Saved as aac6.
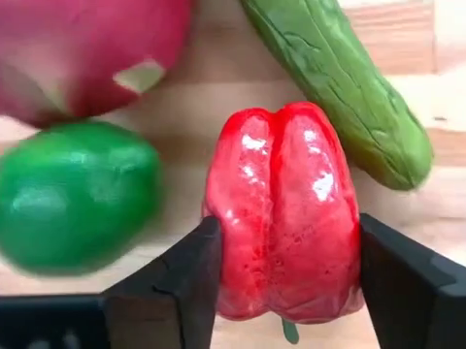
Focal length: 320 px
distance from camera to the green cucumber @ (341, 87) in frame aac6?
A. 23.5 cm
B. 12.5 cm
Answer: B
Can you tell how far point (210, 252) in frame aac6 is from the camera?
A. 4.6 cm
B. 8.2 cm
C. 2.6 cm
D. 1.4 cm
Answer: B
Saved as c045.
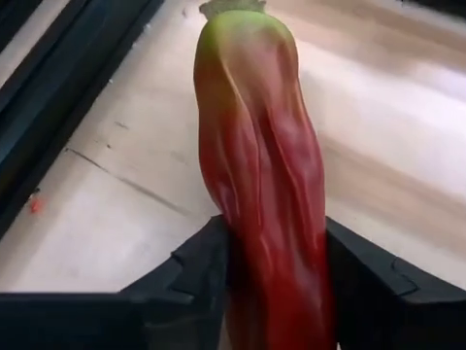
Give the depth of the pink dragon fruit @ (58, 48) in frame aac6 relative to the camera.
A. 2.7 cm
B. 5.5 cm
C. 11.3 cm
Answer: C
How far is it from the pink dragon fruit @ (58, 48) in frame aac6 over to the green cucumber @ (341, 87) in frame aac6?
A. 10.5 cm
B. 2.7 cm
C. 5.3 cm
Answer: A
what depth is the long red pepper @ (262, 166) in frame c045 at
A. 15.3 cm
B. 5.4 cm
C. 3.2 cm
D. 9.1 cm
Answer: D
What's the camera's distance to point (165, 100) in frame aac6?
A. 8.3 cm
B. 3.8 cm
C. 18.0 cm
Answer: C
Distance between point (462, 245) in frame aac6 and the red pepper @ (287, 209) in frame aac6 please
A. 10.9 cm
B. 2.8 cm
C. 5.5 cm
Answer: A
